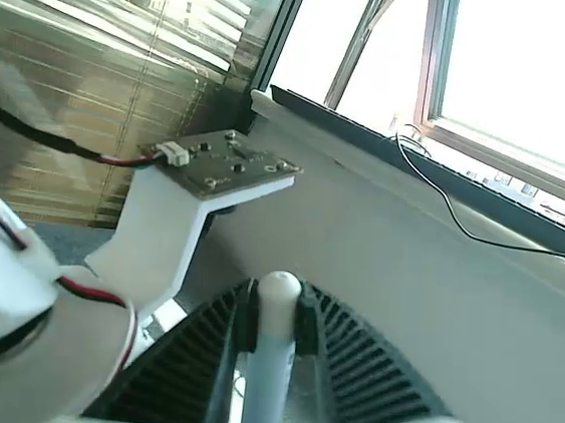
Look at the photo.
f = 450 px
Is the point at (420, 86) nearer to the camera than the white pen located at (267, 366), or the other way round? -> white pen located at (267, 366)
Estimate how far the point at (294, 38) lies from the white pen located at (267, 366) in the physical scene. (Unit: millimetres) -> 682
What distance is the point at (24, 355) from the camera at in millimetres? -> 129
